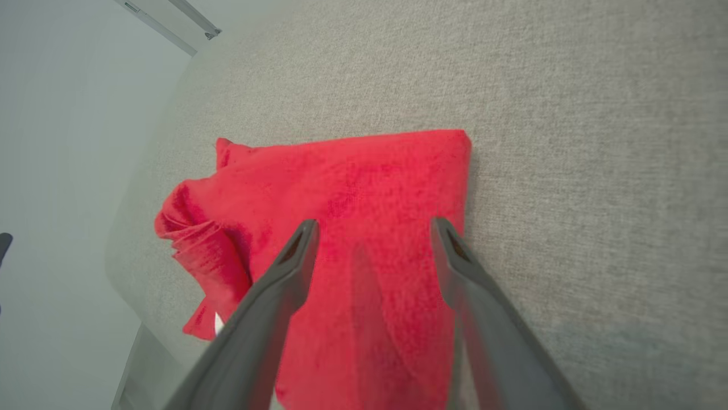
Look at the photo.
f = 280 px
<question>Straight-line distance, the cloth @ (372, 227) to the point at (419, 191), in inches? Say it as you would aloud.</question>
<answer>One inch.</answer>
<question>Relative to the camera, is the point at (203, 270) nearer than the cloth @ (372, 227)? Write 1 for yes and 0 for no.</question>
<answer>0</answer>
<question>How far are the point at (659, 143) and the point at (74, 138) from each other, in inches? Say it as you would aloud.</question>
<answer>Thirty-five inches.</answer>
